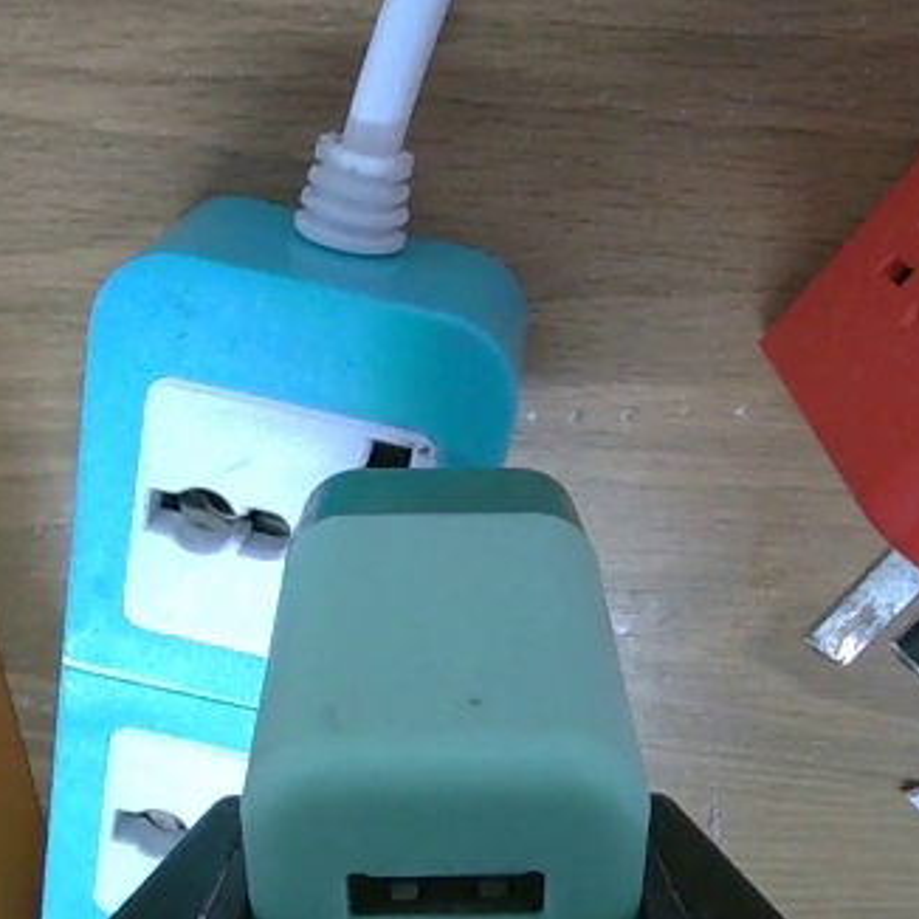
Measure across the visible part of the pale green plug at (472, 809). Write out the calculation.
Real span ≈ 2.5 cm
Edges: (243, 809), (646, 809)
Span in the image = 646 - 243 = 403 px
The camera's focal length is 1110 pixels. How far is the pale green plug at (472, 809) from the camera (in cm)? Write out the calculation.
Distance = focal length * real span / span in the image = 1110 * 2.5 / 403 = 6.9 cm
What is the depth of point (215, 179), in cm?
14.4
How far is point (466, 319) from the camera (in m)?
0.118
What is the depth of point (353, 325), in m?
0.119
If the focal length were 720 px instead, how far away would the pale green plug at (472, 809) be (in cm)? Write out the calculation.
Distance = focal length * real span / span in the image = 720 * 2.5 / 403 = 4.5 cm
